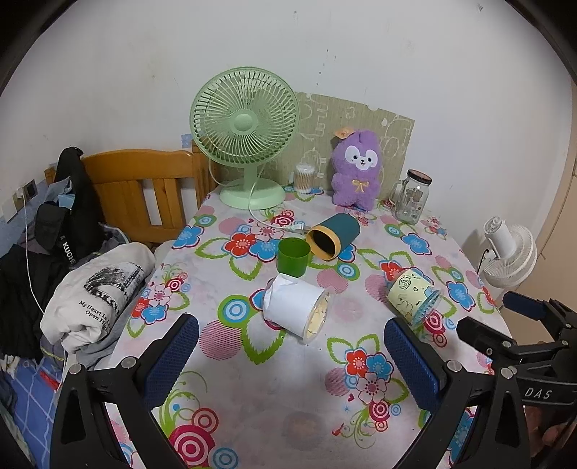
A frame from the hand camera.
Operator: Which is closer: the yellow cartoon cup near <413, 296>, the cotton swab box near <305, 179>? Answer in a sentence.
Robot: Of the yellow cartoon cup near <413, 296> and the cotton swab box near <305, 179>, nearest the camera position is the yellow cartoon cup.
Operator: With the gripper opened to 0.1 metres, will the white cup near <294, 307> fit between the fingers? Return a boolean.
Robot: true
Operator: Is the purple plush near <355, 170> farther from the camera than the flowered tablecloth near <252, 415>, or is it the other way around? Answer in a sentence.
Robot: From the camera's viewpoint, the farther of the purple plush near <355, 170> and the flowered tablecloth near <252, 415> is the purple plush.
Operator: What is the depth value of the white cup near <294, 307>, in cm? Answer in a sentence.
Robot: The camera sees the white cup near <294, 307> at a depth of 24.5 centimetres.
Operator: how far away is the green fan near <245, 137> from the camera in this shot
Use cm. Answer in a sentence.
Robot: The camera sees the green fan near <245, 137> at a depth of 38.0 centimetres.
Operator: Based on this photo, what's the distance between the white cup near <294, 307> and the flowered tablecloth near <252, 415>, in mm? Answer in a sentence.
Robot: The distance of the white cup near <294, 307> from the flowered tablecloth near <252, 415> is about 135 millimetres.
